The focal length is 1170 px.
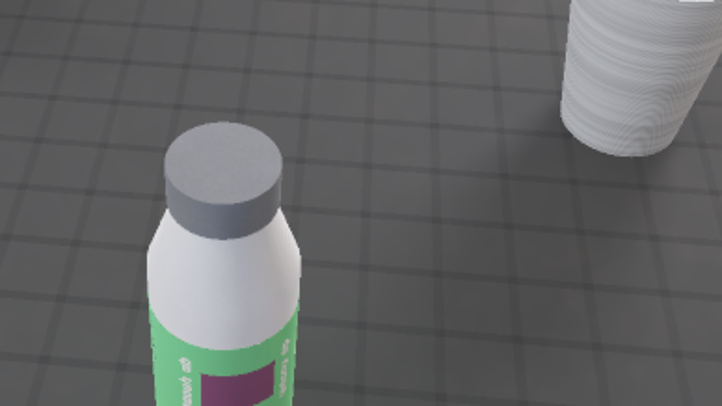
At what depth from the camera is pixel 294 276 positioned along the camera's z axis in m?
0.320

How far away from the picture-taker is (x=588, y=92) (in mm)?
477

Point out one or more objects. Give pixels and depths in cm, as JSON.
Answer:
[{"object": "cup", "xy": [644, 32], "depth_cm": 44.1}]

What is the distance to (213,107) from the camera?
1.628 ft

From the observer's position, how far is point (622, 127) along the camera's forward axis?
48.1 centimetres

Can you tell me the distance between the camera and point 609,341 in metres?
0.427
